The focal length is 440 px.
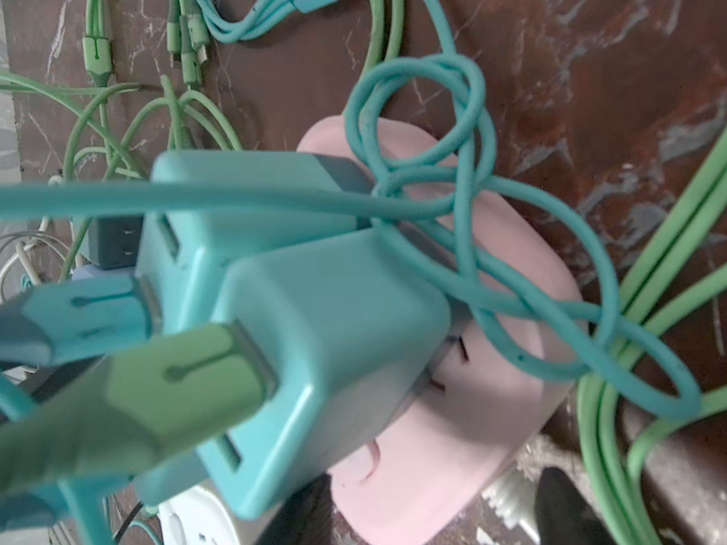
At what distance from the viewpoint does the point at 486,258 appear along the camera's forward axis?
8.6 cm

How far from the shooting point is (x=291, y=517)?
8.3cm

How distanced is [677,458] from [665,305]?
3.3cm

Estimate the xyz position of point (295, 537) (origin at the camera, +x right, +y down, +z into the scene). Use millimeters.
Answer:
(-10, 40, 79)

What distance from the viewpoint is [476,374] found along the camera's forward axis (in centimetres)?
10.3

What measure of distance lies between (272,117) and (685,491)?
0.19 m

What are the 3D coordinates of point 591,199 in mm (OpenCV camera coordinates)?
(56, -17, 101)

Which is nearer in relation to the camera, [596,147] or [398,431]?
[596,147]

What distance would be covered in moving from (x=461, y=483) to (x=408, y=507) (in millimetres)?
21

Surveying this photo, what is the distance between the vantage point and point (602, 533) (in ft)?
0.23

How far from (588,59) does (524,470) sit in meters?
0.10

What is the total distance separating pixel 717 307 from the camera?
0.280 ft

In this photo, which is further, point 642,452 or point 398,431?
point 398,431

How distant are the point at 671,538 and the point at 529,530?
0.121ft

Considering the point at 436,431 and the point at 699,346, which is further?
the point at 436,431

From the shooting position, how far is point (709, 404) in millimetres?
89

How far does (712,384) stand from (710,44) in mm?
67

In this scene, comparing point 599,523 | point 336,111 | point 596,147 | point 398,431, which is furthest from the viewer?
point 336,111

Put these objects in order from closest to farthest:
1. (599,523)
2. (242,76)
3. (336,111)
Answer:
(599,523) → (336,111) → (242,76)

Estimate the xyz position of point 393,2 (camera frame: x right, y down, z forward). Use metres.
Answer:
(0.010, -0.081, 0.136)

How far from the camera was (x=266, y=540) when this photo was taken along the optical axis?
0.259ft

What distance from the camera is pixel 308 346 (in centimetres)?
6.9

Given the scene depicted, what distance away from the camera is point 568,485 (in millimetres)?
82
